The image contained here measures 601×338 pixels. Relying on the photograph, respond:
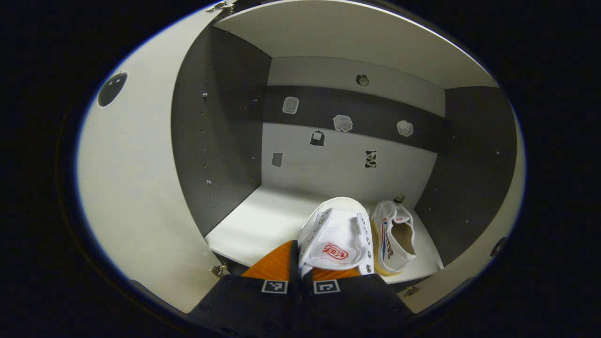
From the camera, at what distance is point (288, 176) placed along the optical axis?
42.1 centimetres

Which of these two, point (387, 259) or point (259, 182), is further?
point (259, 182)

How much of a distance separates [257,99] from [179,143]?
23.2 centimetres

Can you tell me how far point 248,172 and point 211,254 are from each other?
0.779ft

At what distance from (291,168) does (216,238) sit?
0.274m

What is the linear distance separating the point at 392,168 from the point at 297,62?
15.83 inches

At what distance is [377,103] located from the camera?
0.960 ft

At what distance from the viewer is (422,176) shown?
12.99 inches

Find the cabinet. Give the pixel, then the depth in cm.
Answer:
(220,141), 23.4 cm

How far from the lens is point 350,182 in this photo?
15.32 inches

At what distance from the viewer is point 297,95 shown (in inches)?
12.86

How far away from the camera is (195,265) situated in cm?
16.3

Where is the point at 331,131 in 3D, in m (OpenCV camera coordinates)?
(0.077, -0.105, 0.347)

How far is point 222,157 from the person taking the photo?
25.0cm

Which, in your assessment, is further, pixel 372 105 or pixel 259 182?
pixel 259 182

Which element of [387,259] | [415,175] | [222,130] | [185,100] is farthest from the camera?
[415,175]

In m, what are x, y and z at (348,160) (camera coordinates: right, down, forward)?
(0.124, -0.028, 0.367)

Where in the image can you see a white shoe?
(335, 234)

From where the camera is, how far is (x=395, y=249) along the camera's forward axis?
0.559ft
